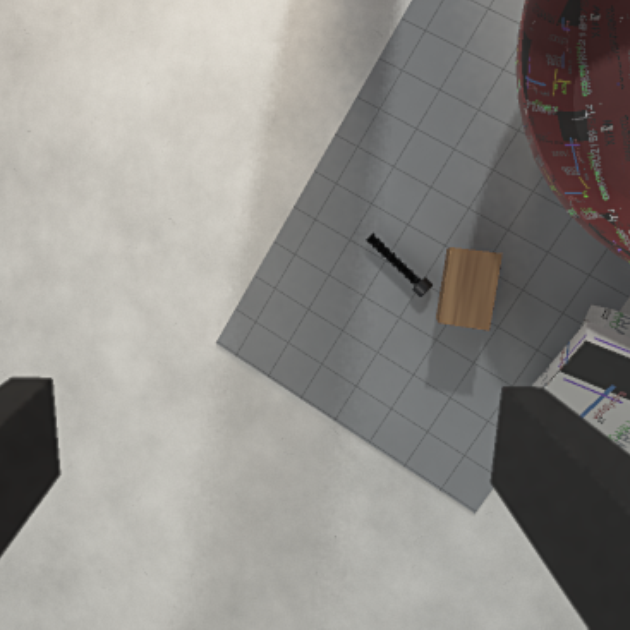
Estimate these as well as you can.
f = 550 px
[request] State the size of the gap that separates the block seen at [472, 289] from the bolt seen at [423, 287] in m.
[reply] 0.005 m
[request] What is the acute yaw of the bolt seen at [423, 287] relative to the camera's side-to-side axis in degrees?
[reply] 44°
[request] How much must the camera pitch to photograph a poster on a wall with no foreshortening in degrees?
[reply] 79°
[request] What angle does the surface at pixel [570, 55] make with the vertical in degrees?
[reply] 45°
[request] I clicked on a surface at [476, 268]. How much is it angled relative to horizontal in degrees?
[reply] 0°
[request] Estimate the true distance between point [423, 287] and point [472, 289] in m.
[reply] 0.039 m
